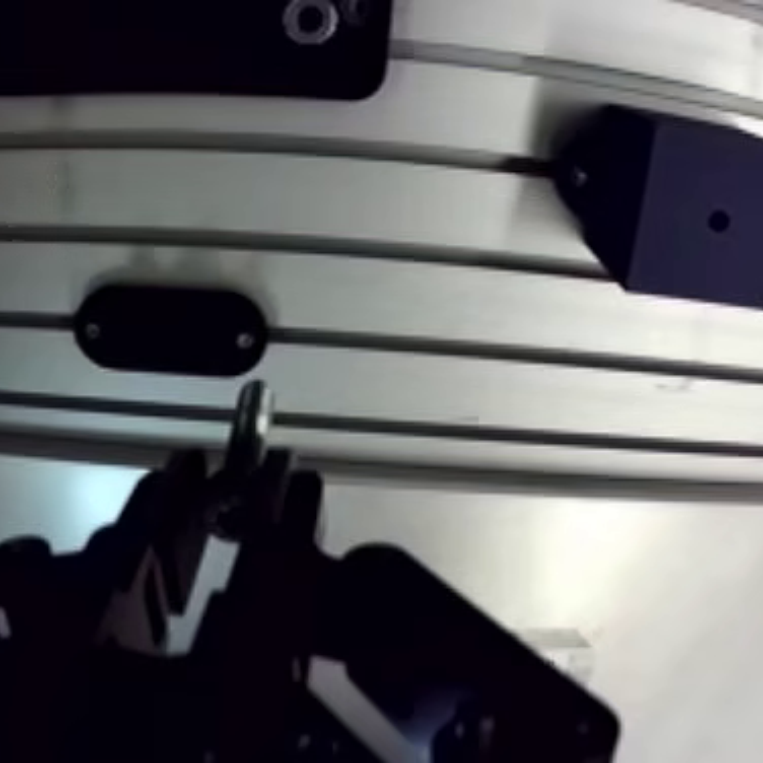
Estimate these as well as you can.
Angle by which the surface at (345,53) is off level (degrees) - 9°
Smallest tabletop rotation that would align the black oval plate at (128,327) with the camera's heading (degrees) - 83°
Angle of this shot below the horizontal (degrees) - 65°
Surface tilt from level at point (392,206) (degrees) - 0°
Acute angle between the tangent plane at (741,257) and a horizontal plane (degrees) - 2°
